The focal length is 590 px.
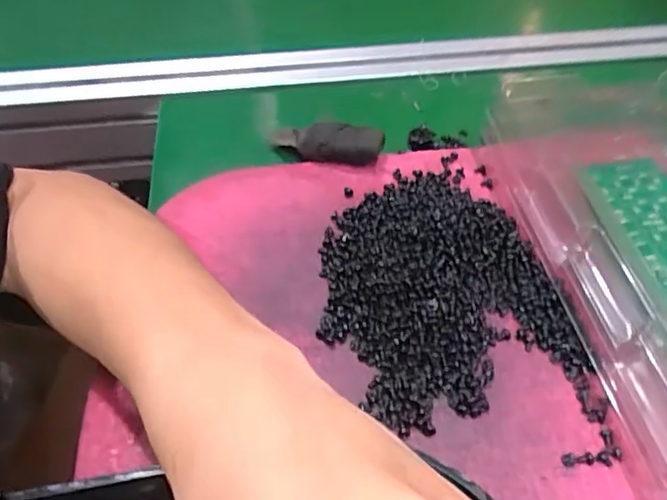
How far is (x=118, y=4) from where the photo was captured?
3.645 ft

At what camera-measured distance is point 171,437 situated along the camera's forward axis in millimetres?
166

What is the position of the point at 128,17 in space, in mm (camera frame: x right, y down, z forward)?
(-403, -458, 1140)

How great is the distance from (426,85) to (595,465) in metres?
0.260

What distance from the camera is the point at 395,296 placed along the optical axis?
28.2 cm

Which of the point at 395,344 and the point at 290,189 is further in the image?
the point at 290,189

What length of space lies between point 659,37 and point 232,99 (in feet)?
1.098

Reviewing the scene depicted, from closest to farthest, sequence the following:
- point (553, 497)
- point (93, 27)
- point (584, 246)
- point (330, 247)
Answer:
point (553, 497), point (584, 246), point (330, 247), point (93, 27)

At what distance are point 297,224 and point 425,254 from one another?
0.073 meters

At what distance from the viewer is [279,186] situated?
33.8cm

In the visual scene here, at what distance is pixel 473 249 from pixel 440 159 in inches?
2.87

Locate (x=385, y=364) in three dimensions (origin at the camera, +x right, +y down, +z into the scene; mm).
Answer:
(24, 51, 270)

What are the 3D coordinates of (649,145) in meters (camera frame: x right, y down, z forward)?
(0.176, -0.058, 0.323)

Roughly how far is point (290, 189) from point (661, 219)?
0.195 metres

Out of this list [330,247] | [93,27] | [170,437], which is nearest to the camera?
[170,437]

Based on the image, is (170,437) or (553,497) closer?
(170,437)

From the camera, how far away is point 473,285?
0.959 feet

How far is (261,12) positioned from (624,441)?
869mm

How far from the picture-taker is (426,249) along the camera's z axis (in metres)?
0.294

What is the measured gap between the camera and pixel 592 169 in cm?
31.6

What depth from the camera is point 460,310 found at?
0.920 feet

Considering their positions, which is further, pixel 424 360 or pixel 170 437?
pixel 424 360

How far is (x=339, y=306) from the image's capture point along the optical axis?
0.940ft
